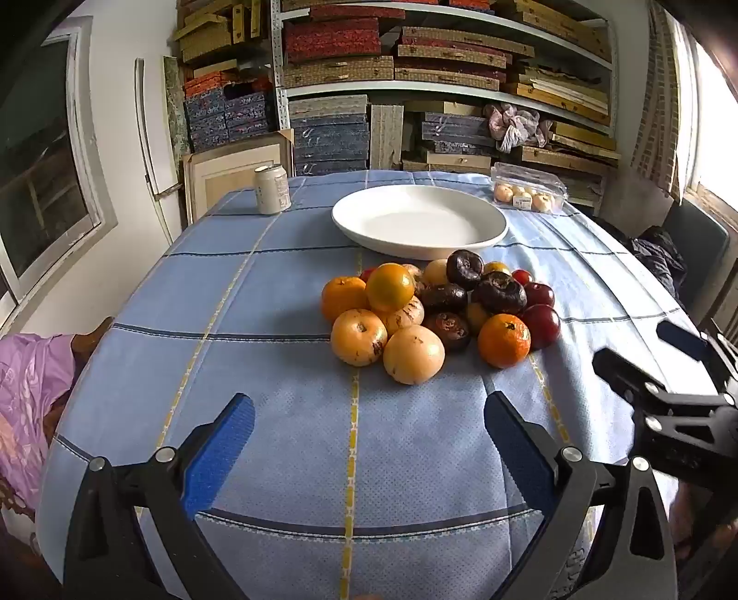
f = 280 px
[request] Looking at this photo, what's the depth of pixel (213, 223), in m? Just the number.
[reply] 0.471
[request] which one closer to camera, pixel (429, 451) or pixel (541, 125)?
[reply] pixel (429, 451)
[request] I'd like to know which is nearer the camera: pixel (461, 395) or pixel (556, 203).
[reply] pixel (461, 395)
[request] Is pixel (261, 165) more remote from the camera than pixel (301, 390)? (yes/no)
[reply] yes
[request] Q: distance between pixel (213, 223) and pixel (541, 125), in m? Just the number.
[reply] 1.567
